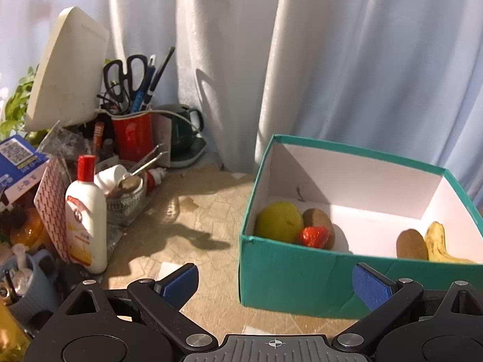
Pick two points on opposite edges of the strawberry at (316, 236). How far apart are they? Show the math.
True size ≈ 3.6 cm
Opposite edges: (298, 234), (328, 238)
Apparent size = √((328 - 298)² + (238 - 234)²) = 30 px
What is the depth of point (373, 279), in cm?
10.3
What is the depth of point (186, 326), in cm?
6.9
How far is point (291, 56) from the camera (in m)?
0.378
